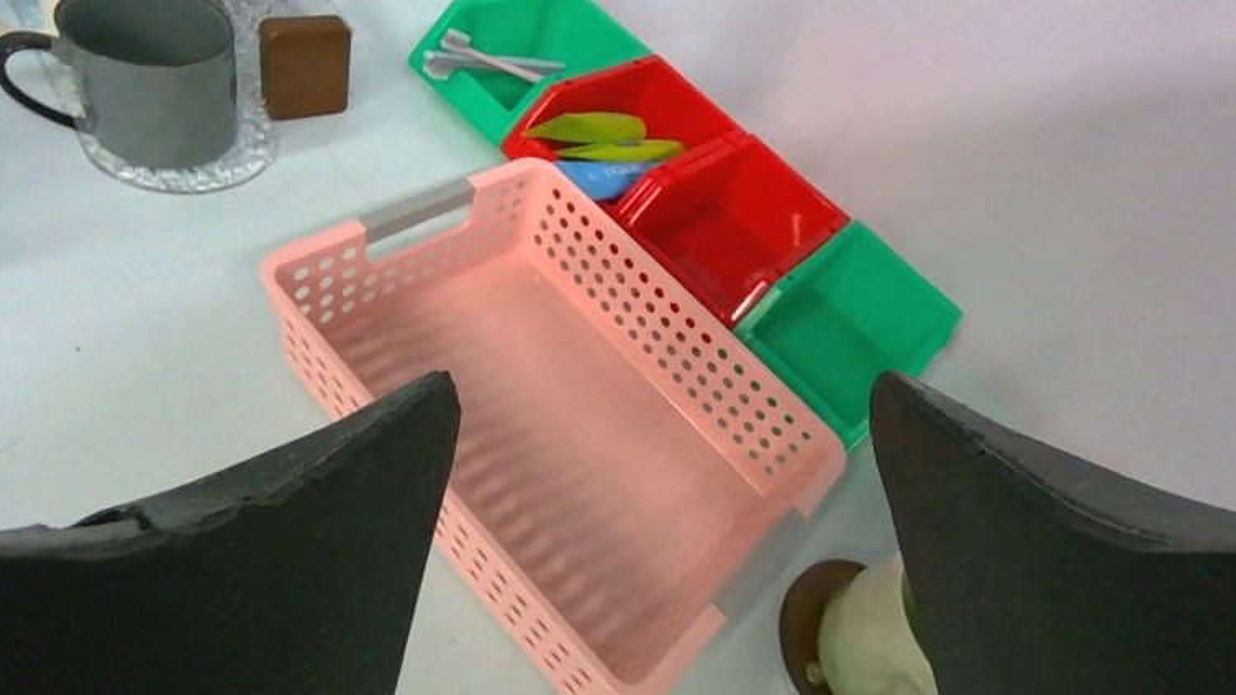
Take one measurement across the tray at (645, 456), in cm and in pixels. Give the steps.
True size ≈ 28.9 cm
Edge pixels: (356, 222), (728, 594)
Apparent size = √((728 − 356)² + (594 − 222)²) = 526 px
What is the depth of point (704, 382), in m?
0.484
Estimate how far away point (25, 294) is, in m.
0.392
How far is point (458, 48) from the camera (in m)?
0.594
